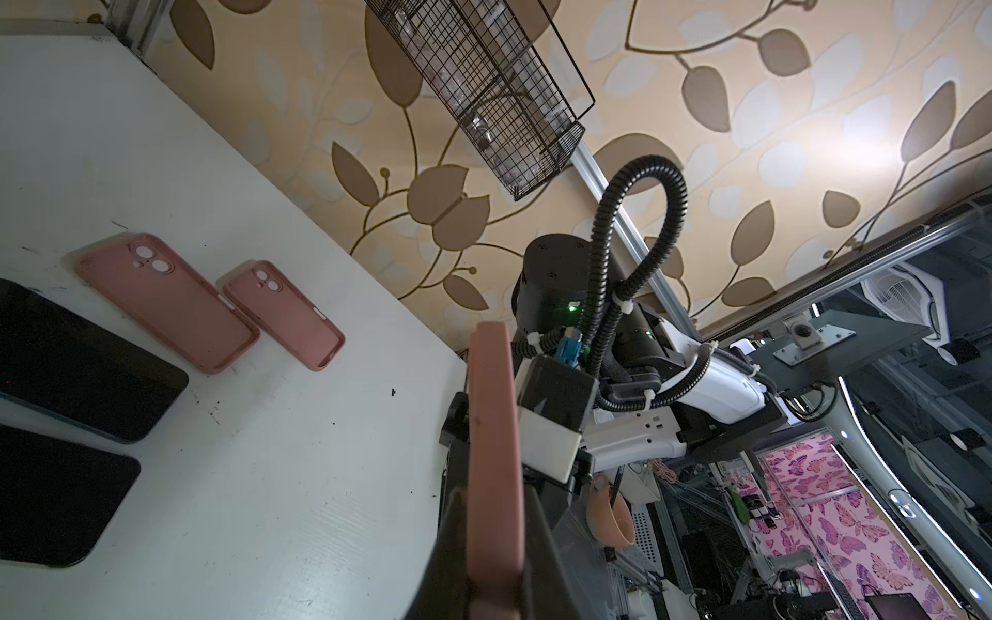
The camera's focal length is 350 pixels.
Hooking the phone case at pixel column 139, row 274 and towing it rightward across the picture would take it which way, away from the centre or toward the centre?
toward the centre

Would someone who claims the black phone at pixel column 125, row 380 lies left of the image centre be mistaken?
no

When the black phone is dragged toward the photo's centre, which side of it leads, left or right?
right

